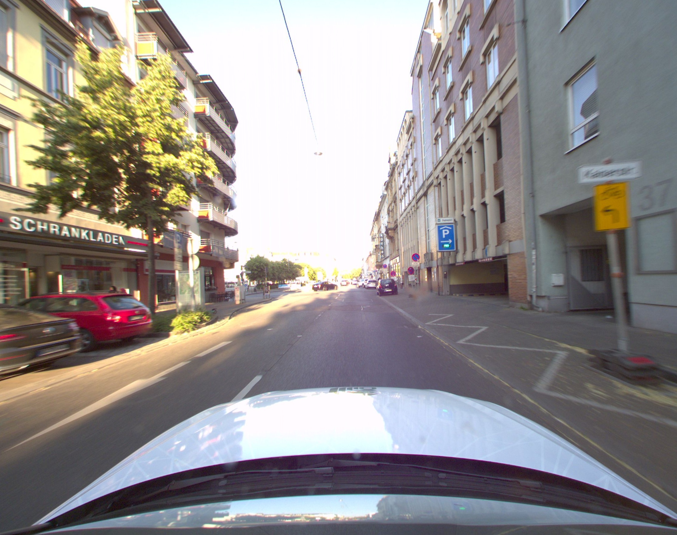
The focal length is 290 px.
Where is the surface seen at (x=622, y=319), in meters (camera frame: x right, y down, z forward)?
(7.32, 1.33, 7.14)

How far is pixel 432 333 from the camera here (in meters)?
8.06

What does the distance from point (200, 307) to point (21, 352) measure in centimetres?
807

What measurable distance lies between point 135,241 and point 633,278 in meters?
19.5

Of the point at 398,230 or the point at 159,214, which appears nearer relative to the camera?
the point at 159,214

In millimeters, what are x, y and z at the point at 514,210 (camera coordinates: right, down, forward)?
(6873, -2171, 11116)

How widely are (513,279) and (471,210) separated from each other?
18.0 ft

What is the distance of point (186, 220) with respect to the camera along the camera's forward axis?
22239 mm

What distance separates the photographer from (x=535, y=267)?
9472mm

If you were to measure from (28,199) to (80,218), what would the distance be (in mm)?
2155

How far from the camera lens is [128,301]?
28.1 feet

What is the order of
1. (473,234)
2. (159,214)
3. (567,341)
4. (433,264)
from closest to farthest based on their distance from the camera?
1. (567,341)
2. (159,214)
3. (473,234)
4. (433,264)

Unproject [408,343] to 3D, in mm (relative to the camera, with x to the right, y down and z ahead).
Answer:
(1691, 1816, 6872)

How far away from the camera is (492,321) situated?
8.72 m

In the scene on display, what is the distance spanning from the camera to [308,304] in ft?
63.4

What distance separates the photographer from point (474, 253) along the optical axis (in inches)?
593

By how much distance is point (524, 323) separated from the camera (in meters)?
7.94

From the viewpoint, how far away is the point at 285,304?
68.5 feet

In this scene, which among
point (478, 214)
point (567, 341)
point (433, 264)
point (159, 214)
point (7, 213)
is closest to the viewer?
point (567, 341)

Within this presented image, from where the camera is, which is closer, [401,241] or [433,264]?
[433,264]

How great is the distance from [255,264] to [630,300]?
57.2 meters

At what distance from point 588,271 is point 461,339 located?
5.92m

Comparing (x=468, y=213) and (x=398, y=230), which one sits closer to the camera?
(x=468, y=213)
